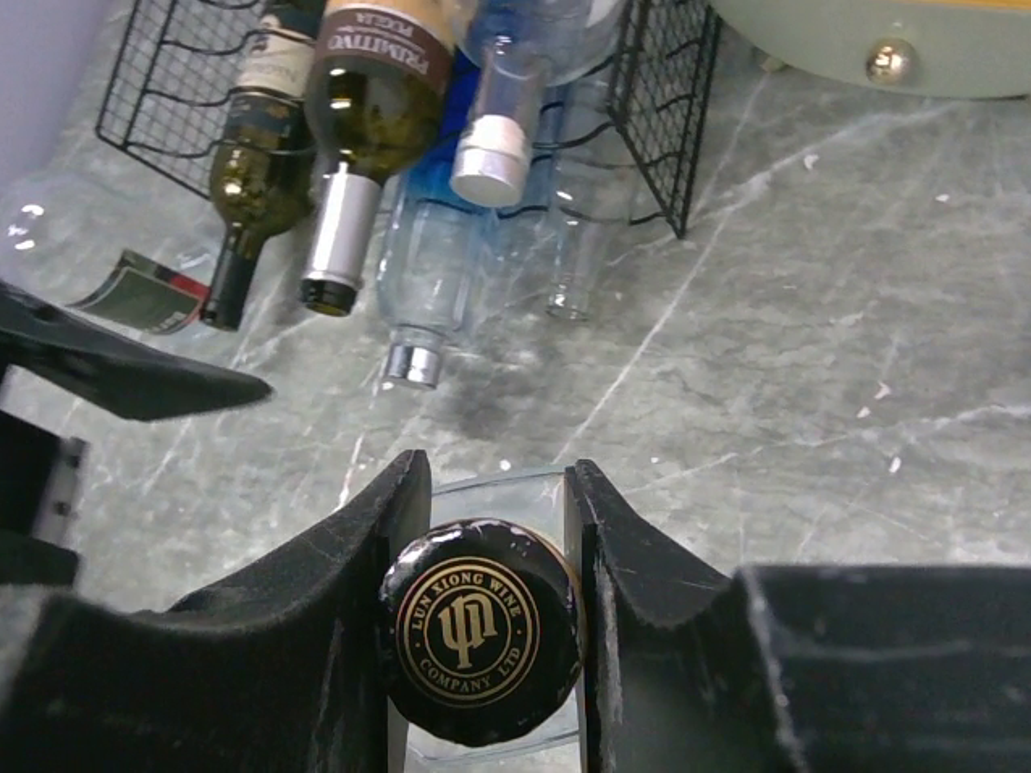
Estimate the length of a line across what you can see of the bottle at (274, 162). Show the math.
Physical size ≈ 7.2 cm
Edges: (213, 159), (312, 165)
Size in the image = √((312 − 213)² + (165 − 159)²) = 99 px
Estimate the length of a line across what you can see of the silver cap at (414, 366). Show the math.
Physical size ≈ 3.4 cm
Edges: (386, 360), (440, 373)
Size in the image = √((440 − 386)² + (373 − 360)²) = 56 px
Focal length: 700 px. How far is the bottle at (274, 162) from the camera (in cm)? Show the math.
Distance = focal length × physical size / size in the image = 700 × 7.2 / 99 = 50.9 cm
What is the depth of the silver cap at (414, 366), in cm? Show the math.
Distance = focal length × physical size / size in the image = 700 × 3.4 / 56 = 42.5 cm
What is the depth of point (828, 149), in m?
0.42
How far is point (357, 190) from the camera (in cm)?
36.0
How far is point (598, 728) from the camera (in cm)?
9.9
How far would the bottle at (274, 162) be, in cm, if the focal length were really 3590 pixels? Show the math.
Distance = focal length × physical size / size in the image = 3590 × 7.2 / 99 = 261.1 cm
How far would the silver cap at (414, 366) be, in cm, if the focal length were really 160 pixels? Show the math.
Distance = focal length × physical size / size in the image = 160 × 3.4 / 56 = 9.7 cm
